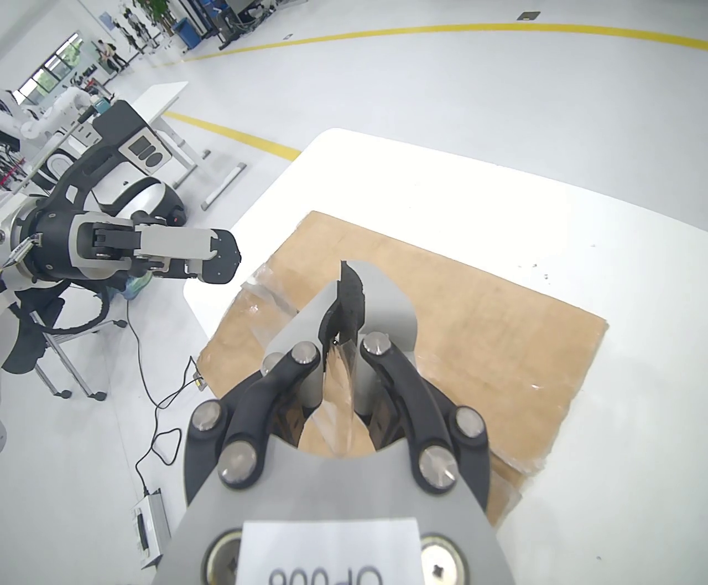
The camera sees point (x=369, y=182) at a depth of 563 millimetres.
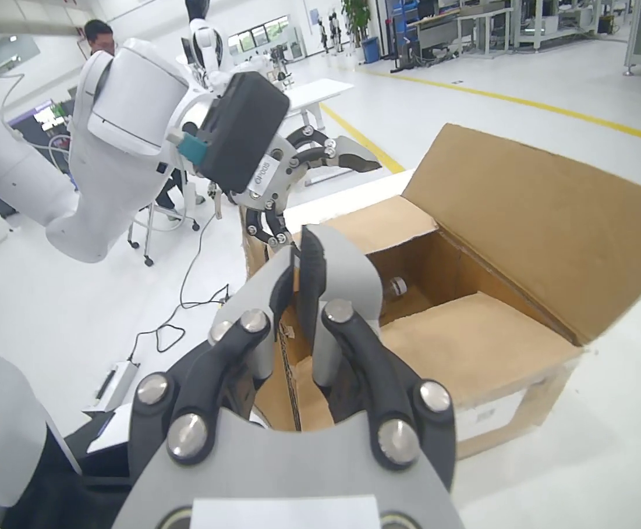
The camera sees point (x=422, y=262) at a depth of 451 millimetres.
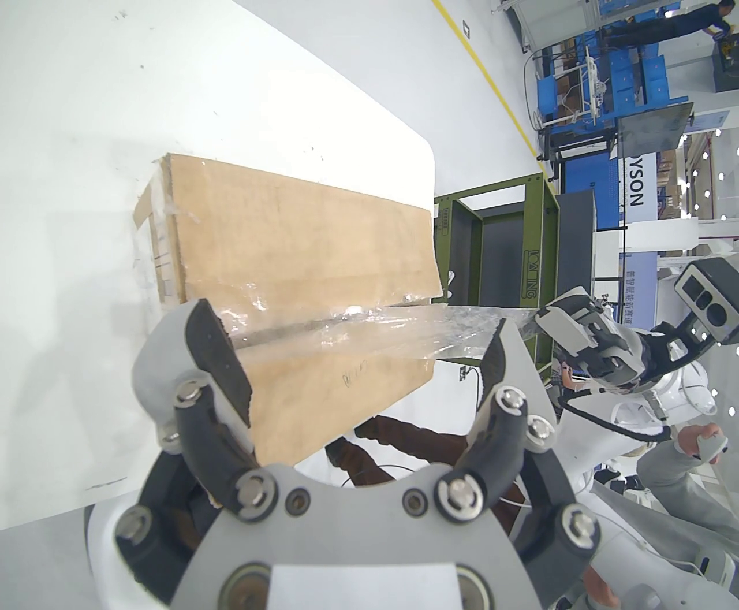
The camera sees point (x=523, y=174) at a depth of 3347 millimetres.
